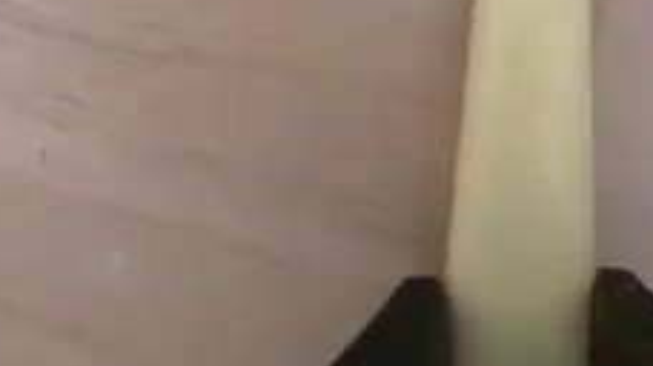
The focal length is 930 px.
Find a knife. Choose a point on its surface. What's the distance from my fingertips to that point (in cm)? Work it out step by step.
Where the fingertips would meet: at (507, 311), depth ≈ 10.9 cm
Knife: at (516, 207), depth ≈ 9.2 cm
Forward = object depth − fingertip depth = 9.2 − 10.9 = -1.7 cm
Right of the fingertips ≈ -0.1 cm
Down from the fingertips ≈ -1.3 cm
Distance = √(forward² + right² + down²) = √((-1.7)² + (-0.1)² + (-1.3)²) = 2.1 cm
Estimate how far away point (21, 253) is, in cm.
9.7
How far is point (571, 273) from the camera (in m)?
0.093
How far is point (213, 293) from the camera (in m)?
0.100
